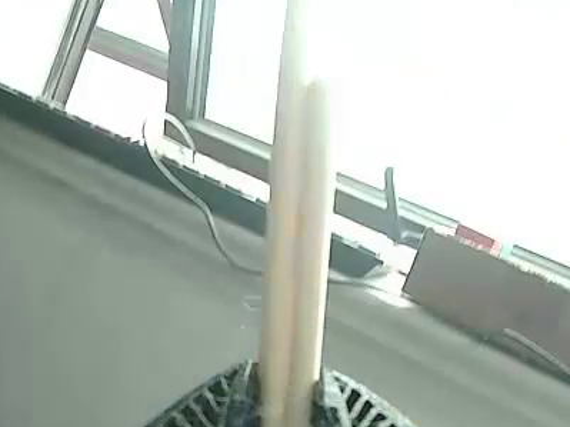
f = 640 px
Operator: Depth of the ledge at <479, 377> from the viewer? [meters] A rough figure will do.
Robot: 0.41 m
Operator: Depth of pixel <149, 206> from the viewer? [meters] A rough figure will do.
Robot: 0.54 m
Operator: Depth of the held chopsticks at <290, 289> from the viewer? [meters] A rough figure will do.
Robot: 0.12 m
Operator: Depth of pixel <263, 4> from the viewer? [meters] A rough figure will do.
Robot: 0.90 m
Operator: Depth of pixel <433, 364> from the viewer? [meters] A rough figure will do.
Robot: 0.43 m
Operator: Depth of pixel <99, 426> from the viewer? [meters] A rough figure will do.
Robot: 0.57 m
